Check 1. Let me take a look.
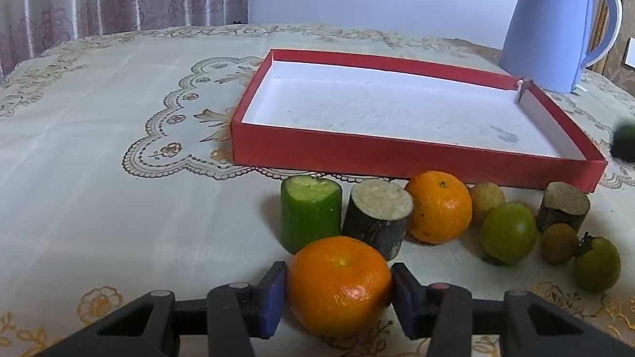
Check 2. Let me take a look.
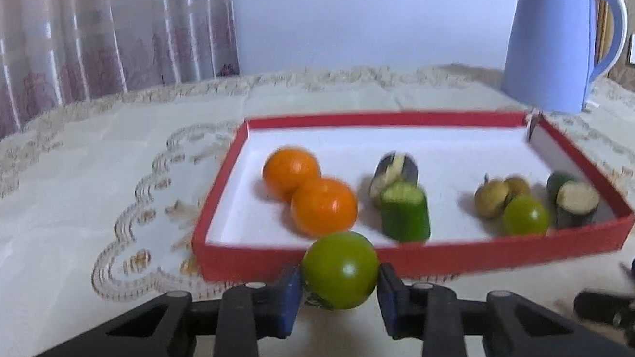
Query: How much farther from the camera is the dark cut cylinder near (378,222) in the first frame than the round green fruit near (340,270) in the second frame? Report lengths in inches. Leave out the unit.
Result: 1.5
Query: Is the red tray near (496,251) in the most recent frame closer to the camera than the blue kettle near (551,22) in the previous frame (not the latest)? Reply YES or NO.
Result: YES
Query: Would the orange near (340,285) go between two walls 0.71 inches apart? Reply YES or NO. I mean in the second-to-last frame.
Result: NO
